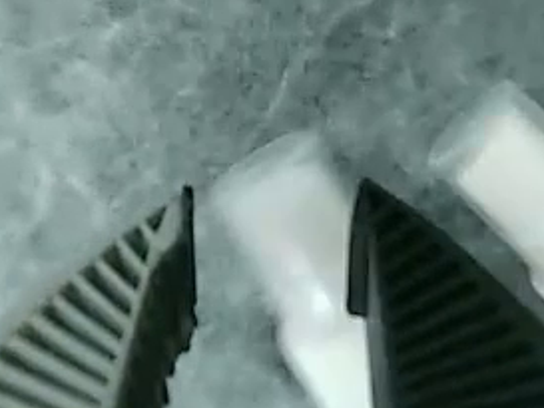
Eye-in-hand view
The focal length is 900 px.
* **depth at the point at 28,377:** 95 mm
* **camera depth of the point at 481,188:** 123 mm
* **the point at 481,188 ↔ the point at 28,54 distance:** 67 mm
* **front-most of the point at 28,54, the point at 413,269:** The point at 413,269
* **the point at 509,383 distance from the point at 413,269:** 21 mm
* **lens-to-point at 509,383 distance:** 93 mm
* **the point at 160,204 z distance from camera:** 136 mm
